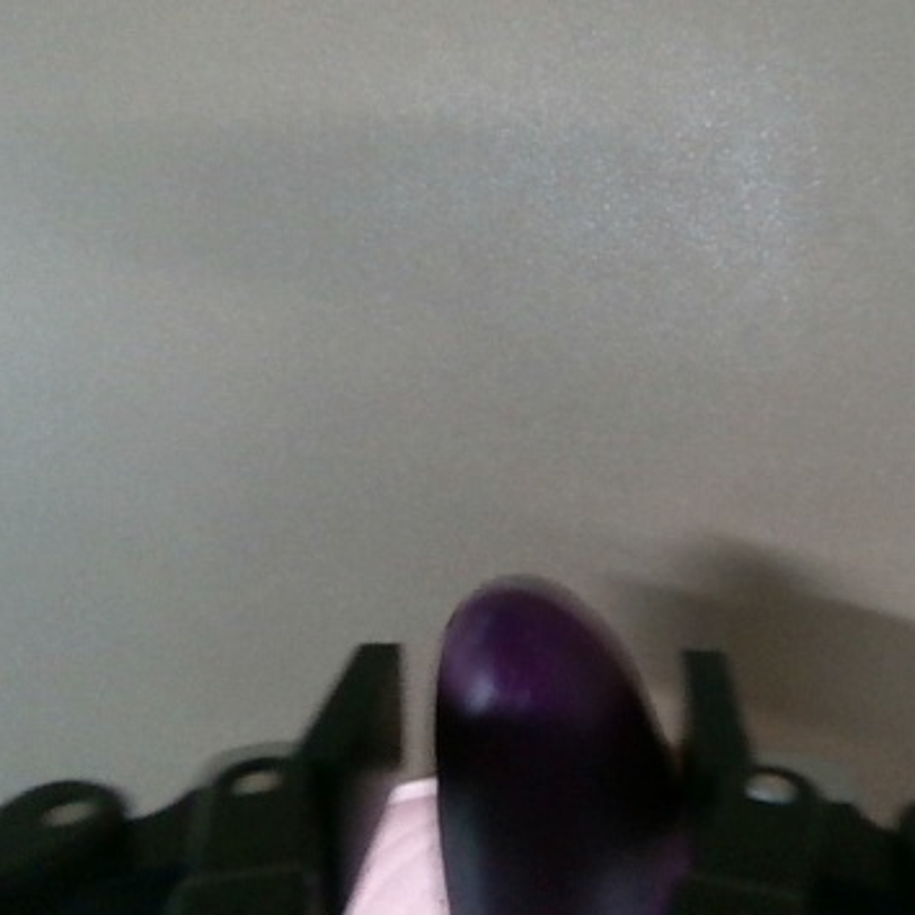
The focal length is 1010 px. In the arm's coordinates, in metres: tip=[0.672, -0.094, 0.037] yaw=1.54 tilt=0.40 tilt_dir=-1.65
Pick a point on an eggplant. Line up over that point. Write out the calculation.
Eggplant: pixel (541, 768)
Where the gripper would land: (537, 741)
Error right in the picture ≈ 0.009 m
Error up in the picture ≈ 0.003 m
Picture right, in the arm's axes = (cos(yaw), sin(yaw)) = (cos(1.54), sin(1.54)) = (0.031, 1.000)
Picture up, in the arm's axes = (-sin(yaw), cos(yaw)) = (-1.000, 0.031)
Move = error right × picture right + error up × picture up = 0.009 × (0.031, 1.000) + 0.003 × (-1.000, 0.031) = (-0.003, 0.009) m
Goal = tip + move = (0.672, -0.094) + (-0.003, 0.009) = (0.669, -0.085) m
Length of the move = √((-0.003)² + 0.009²) = 0.009 m
Lined up before the move (within 0.02 m)? 0.009 < 0.02, so yes
